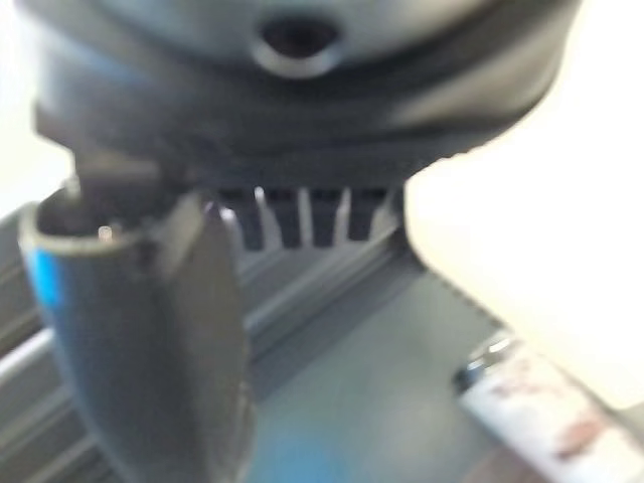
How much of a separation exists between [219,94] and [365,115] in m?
0.021

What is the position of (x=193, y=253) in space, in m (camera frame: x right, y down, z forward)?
(-0.025, 0.000, 0.060)

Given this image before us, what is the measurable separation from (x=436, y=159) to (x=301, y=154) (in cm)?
2.4

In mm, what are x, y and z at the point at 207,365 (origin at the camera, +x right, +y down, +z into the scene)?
(-25, 25, 67)

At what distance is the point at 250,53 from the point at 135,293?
0.042 m

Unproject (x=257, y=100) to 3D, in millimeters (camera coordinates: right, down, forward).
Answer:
(-9, -22, 44)

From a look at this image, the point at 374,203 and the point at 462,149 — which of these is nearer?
the point at 462,149

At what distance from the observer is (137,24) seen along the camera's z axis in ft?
0.125

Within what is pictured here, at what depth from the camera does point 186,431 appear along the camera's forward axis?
6.7cm

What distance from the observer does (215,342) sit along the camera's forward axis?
0.227 feet

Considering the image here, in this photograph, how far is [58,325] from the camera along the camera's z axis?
0.174ft

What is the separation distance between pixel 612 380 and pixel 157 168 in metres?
0.324

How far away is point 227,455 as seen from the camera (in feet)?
0.248

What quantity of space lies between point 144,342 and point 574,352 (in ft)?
1.036

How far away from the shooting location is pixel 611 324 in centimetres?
24.3

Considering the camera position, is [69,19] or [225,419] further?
[225,419]

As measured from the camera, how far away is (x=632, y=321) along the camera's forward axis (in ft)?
0.771

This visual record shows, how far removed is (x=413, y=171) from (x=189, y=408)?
67 millimetres

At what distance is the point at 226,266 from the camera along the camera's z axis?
73 mm

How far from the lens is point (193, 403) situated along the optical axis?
0.066 metres
